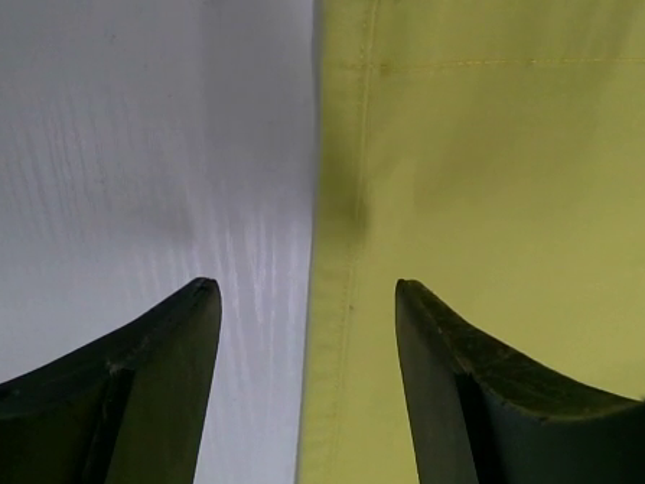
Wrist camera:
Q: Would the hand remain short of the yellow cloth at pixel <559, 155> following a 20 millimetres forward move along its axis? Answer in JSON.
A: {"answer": true}
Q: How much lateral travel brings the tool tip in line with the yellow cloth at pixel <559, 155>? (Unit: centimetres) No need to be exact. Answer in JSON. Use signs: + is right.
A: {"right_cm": 7}
